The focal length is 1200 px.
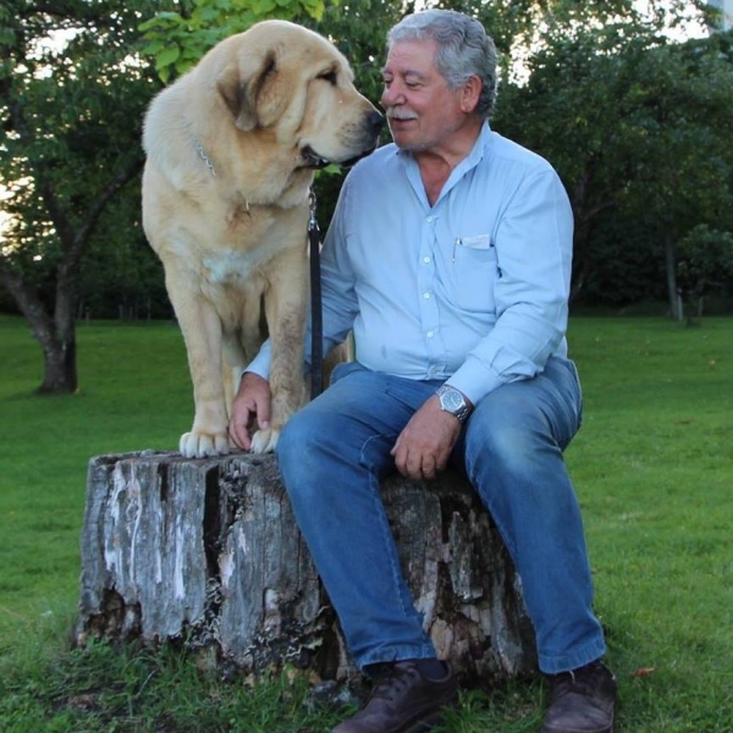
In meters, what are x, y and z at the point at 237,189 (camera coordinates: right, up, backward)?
(-0.39, 0.53, -3.60)

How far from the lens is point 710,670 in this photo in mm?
3512

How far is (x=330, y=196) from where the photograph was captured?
17844mm

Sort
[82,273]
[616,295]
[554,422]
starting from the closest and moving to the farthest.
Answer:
[554,422] < [82,273] < [616,295]

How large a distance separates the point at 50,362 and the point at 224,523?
1420 centimetres

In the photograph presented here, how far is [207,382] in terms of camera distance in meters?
3.80

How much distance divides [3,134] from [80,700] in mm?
12305

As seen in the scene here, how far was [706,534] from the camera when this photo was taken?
20.8 ft

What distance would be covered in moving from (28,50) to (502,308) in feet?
43.5

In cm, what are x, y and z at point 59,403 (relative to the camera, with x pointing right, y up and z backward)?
(-406, -49, -1587)

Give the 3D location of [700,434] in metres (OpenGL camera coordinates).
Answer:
(2.98, -0.60, -10.70)

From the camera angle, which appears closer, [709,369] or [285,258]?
[285,258]

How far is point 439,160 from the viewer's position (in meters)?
3.43

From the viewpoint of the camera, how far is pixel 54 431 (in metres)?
13.2

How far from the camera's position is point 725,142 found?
1850 centimetres

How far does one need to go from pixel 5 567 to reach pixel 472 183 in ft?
13.4

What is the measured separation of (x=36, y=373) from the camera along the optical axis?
2064 cm

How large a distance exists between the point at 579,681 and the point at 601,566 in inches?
110

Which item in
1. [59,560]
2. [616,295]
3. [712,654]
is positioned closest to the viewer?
[712,654]

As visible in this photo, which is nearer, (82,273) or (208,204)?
(208,204)

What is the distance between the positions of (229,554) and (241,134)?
4.09 feet

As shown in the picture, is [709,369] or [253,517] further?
[709,369]

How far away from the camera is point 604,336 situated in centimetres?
2633
